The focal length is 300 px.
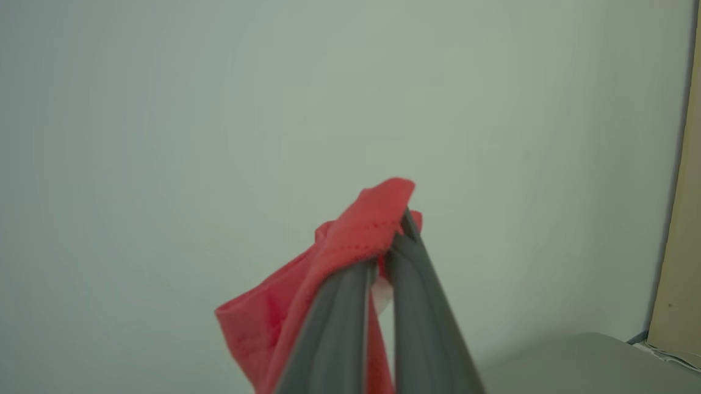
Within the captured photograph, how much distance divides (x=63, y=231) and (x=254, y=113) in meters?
0.260

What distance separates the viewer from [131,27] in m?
0.321

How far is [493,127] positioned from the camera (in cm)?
50.4

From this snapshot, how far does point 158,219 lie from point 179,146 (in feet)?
0.310

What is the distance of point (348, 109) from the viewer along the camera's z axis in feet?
1.365

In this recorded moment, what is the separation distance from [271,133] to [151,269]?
232 millimetres

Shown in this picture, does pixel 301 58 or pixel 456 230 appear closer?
pixel 301 58

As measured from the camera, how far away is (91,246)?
0.368 metres

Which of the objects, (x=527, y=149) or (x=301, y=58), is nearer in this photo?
(x=301, y=58)

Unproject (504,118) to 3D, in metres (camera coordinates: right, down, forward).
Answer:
(0.270, -0.139, 0.506)

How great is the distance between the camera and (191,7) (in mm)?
330

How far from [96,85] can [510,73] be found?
0.585 meters

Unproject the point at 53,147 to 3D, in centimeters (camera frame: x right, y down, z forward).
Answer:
(-32.6, -5.5, 33.3)

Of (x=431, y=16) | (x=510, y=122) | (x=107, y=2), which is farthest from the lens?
(x=510, y=122)

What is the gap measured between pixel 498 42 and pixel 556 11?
14.4cm

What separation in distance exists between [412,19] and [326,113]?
18.6 cm

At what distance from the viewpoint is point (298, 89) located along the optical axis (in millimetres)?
387

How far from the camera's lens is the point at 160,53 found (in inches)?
13.30

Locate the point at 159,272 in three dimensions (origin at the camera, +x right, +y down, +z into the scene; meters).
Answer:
(-0.245, 0.097, 0.399)

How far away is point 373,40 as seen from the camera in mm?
404

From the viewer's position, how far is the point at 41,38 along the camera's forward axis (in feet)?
0.944

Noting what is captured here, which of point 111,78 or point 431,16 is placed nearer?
point 111,78

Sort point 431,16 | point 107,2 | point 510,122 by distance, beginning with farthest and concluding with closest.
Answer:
point 510,122, point 431,16, point 107,2
